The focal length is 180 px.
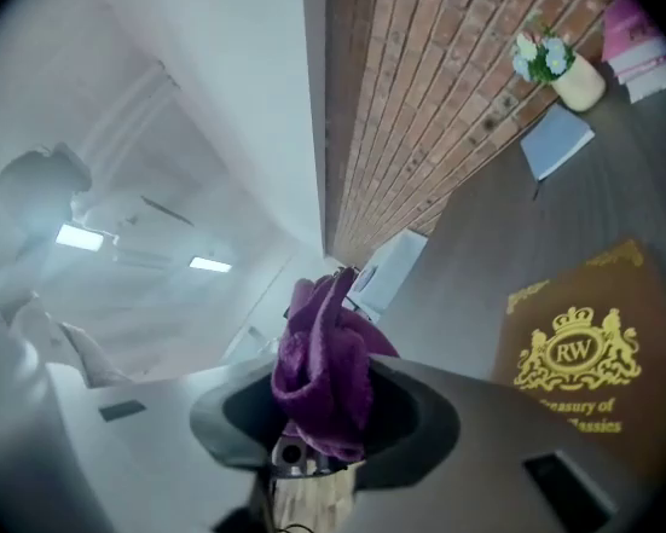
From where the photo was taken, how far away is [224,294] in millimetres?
4106

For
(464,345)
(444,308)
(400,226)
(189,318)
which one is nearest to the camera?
(464,345)

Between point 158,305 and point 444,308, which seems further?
point 158,305

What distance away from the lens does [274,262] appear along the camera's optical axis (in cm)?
425.7

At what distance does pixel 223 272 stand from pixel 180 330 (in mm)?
1740

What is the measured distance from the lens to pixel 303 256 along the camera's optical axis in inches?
167.31

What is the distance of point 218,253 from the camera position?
3.34 meters

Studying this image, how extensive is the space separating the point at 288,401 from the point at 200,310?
15.958 ft

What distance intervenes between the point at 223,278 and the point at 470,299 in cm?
466.5

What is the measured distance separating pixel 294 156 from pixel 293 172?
227 mm

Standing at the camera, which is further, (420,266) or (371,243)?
(371,243)

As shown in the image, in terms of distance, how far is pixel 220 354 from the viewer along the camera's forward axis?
4.08 metres

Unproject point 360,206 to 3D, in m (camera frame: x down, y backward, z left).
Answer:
(-0.472, -1.377, -0.219)

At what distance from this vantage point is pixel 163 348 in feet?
9.71

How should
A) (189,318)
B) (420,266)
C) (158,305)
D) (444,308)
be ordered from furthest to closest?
(189,318) > (158,305) > (420,266) > (444,308)

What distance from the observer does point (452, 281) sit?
36.5 cm

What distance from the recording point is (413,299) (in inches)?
19.16

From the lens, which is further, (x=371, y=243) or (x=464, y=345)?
(x=371, y=243)

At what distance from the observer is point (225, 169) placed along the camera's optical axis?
2.19 meters

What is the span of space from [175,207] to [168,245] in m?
0.66

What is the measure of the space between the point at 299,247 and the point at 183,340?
368.3 centimetres

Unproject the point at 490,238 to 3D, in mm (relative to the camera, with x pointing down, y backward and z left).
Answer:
(-56, -309, -324)

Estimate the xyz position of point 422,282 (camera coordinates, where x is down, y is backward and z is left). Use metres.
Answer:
(0.046, -0.503, -0.261)
